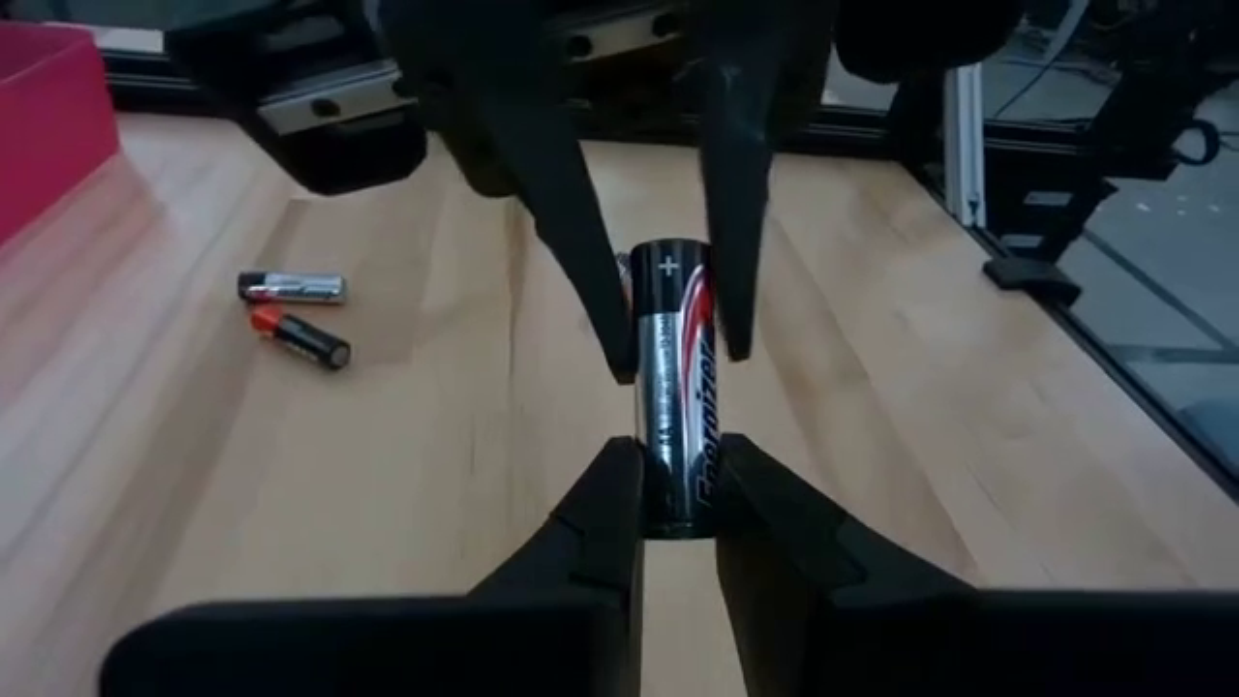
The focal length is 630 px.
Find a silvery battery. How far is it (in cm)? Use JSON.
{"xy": [672, 291], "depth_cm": 10.8}
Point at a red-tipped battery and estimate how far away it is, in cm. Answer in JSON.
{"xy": [277, 326], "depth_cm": 28.6}
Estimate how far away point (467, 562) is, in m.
0.224
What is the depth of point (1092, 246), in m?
2.522
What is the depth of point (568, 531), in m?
0.070
